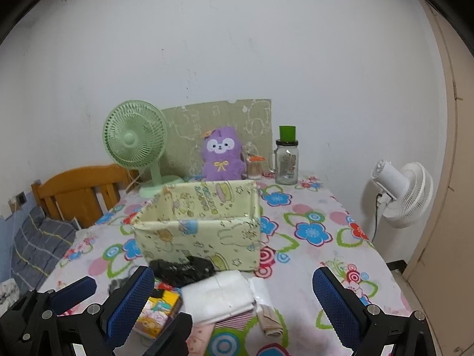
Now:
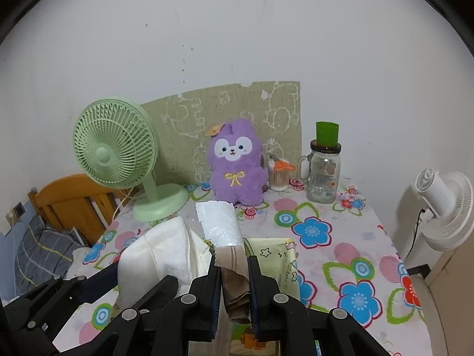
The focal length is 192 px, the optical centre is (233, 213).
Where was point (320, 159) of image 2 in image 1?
[283, 152]
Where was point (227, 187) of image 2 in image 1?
[215, 172]
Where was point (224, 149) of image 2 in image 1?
[214, 145]
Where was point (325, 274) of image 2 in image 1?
[285, 218]
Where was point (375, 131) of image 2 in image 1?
[332, 135]
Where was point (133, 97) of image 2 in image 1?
hidden
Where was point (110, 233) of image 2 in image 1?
[119, 206]
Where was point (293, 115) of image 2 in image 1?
[265, 124]
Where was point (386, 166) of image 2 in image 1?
[345, 162]
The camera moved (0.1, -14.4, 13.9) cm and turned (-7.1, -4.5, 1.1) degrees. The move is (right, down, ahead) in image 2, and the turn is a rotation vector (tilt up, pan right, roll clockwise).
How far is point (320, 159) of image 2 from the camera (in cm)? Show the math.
Match in image 1: (283, 152)
Lens distortion: too large to triangulate
Estimated depth ≈ 37.8 cm
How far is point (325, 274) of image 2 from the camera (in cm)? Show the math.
Match in image 1: (285, 218)
Lens distortion: too large to triangulate
Estimated depth ≈ 27.9 cm
